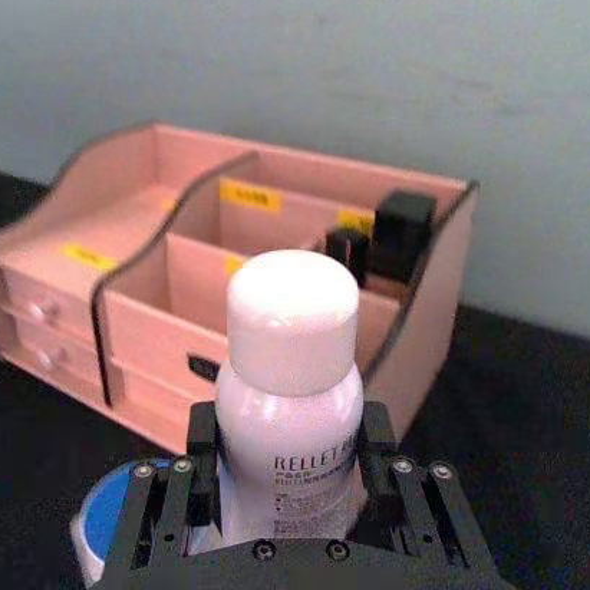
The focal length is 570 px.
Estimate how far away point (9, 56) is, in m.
0.691
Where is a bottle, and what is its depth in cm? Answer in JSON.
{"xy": [289, 402], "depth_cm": 13.9}
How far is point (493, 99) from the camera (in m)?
0.426
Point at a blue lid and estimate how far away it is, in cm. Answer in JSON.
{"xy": [108, 497], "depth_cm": 24.4}
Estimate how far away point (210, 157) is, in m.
0.466
